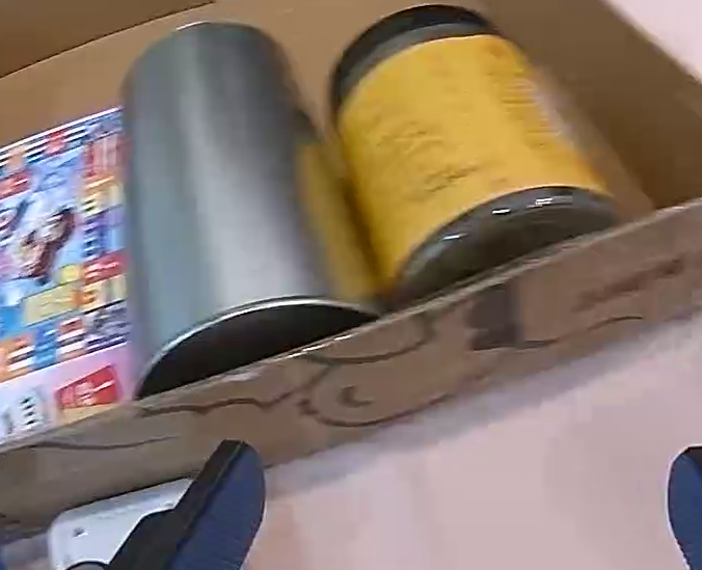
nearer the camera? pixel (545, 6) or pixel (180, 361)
Pixel (180, 361).
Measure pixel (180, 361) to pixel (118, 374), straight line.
40 millimeters.
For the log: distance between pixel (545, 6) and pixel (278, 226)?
220 millimeters.
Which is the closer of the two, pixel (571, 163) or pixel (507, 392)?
Pixel (571, 163).
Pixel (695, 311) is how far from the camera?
257 millimeters.
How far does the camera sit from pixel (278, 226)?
203 millimeters.
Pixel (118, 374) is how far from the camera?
221 millimeters.
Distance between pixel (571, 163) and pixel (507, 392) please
95 millimeters.
